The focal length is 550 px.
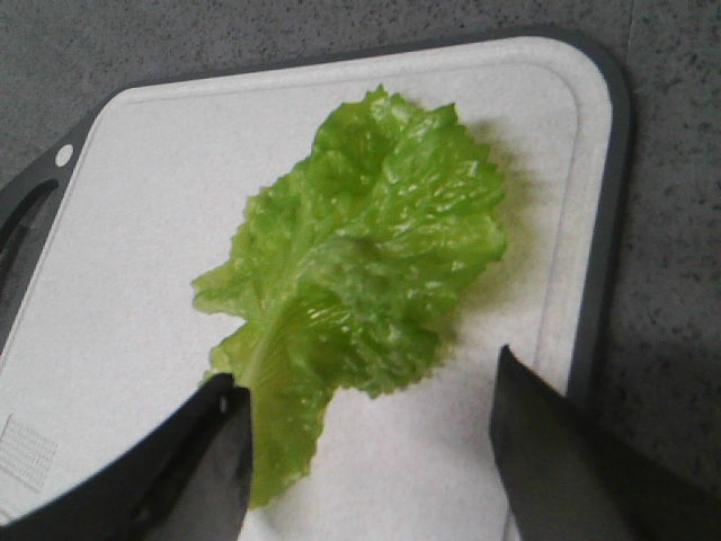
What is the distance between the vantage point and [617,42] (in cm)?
19.0

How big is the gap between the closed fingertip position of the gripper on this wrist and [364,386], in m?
0.068

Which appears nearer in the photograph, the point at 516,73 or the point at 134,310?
the point at 516,73

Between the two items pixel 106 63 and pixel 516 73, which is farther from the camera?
pixel 106 63

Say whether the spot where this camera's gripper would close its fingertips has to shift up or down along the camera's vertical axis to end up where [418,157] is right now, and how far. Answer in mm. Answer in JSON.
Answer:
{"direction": "up", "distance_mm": 63}

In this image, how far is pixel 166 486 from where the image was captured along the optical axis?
75mm

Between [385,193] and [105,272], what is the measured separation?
177mm

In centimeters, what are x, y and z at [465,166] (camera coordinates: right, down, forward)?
(3.3, -2.7, 16.7)

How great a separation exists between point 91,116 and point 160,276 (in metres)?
0.142

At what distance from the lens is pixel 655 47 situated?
0.601 feet

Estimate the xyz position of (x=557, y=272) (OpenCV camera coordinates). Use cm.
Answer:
(6.0, 0.4, 16.7)

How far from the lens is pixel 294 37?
0.913ft

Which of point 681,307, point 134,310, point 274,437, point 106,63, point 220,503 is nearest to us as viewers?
point 220,503

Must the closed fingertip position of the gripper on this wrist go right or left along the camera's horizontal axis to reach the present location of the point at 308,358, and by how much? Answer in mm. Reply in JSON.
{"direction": "left", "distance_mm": 19}

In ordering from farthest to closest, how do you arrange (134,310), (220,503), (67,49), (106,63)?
(67,49) > (106,63) > (134,310) > (220,503)

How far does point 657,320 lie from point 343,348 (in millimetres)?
93

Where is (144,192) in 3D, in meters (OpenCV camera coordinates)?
(-0.111, -0.034, 0.291)

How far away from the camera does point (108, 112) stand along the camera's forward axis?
334mm

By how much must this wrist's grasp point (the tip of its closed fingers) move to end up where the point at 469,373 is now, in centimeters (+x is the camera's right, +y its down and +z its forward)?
(3.2, 0.4, 5.5)

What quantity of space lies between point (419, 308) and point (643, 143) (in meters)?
0.088

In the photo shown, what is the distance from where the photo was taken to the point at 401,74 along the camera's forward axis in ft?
0.742

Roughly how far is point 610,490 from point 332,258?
4.68 inches

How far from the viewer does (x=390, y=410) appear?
0.181 meters

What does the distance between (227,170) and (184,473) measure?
0.654 ft

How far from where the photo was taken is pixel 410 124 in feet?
0.618

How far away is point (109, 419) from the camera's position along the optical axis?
9.75 inches

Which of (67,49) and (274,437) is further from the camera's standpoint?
(67,49)
